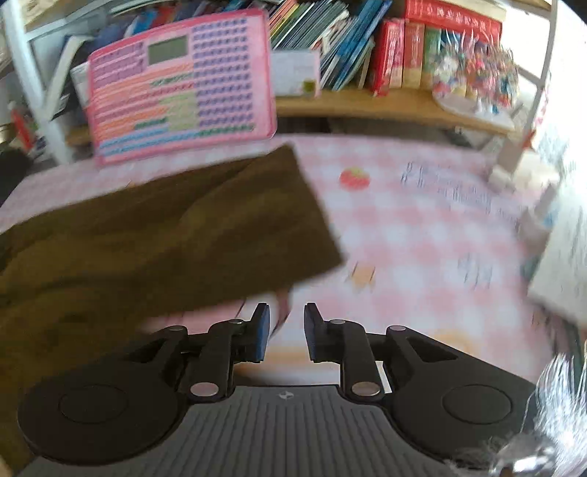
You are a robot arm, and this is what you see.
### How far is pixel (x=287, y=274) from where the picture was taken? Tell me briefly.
22 cm.

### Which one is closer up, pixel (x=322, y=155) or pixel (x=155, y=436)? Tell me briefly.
Pixel (x=155, y=436) is the nearer one.

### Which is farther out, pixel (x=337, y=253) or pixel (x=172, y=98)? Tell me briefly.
Pixel (x=172, y=98) is the more distant one.

